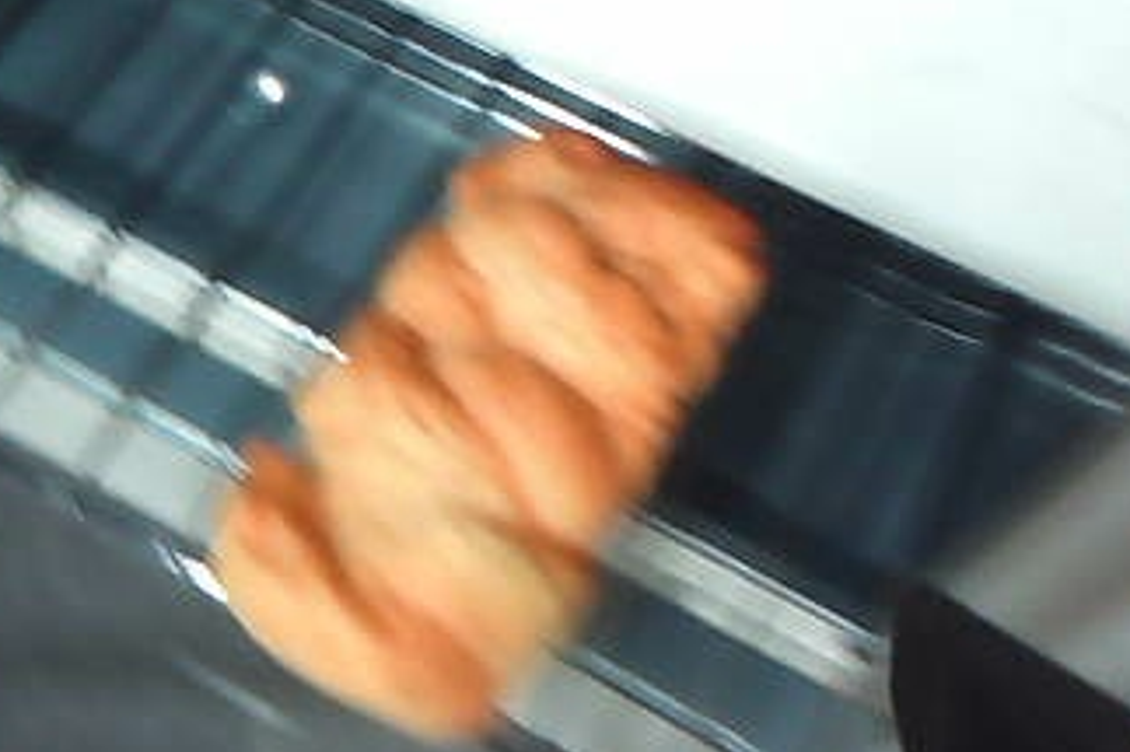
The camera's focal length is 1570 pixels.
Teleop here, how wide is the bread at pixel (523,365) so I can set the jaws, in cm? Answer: 5.0 cm
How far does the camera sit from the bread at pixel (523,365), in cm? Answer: 23.8 cm
